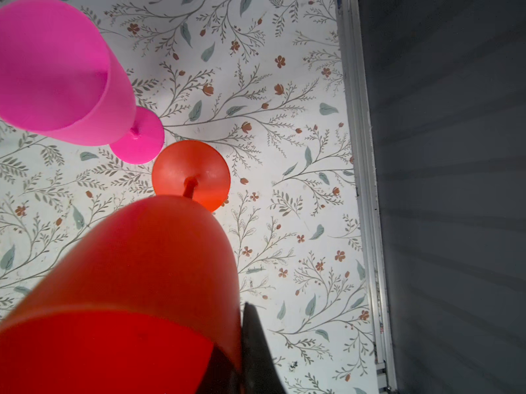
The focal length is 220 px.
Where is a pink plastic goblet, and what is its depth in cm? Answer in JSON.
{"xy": [50, 77], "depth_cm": 18.2}
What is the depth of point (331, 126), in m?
0.34
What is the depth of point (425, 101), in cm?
29.7
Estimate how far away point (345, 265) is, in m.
0.34
